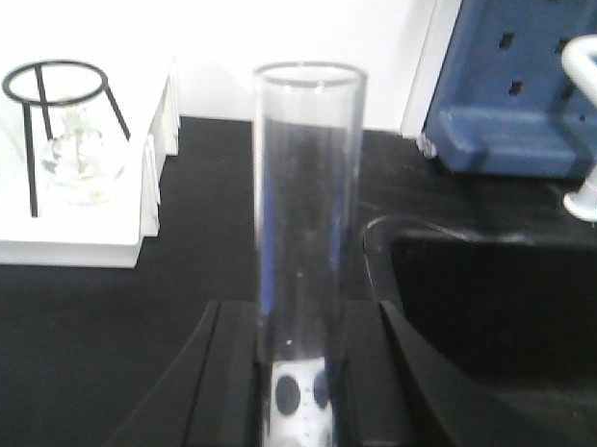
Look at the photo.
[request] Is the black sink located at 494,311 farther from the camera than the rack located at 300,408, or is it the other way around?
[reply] the black sink
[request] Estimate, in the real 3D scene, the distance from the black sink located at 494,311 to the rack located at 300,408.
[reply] 51.8 cm
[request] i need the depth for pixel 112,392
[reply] 33.4 cm
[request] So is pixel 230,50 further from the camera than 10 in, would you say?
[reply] yes
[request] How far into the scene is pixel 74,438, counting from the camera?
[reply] 31.0 cm
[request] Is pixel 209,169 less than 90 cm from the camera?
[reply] yes
